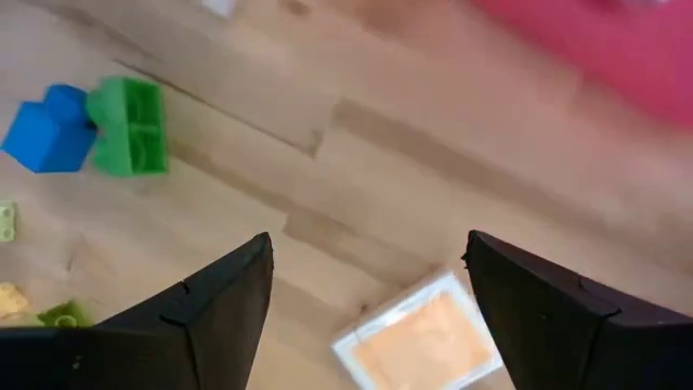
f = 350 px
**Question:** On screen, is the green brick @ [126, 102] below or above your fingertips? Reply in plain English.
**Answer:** The green brick @ [126, 102] appears above the fingertips in the photo.

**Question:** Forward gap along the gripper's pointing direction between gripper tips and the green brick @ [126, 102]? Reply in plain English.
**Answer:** In the pointing direction, the distance still to close between the jaws and the green brick @ [126, 102] is 12.9 cm.

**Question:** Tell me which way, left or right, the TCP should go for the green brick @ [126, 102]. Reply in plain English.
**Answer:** With the gripper as reference, the green brick @ [126, 102] sits to the left.

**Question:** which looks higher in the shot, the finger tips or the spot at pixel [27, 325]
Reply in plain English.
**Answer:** In the shot, the finger tips appear higher than the spot at pixel [27, 325].

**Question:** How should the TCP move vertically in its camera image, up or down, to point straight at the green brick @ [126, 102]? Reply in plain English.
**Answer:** As shown by the wrist cam, the gripper reaches the green brick @ [126, 102] in aim by moving up.

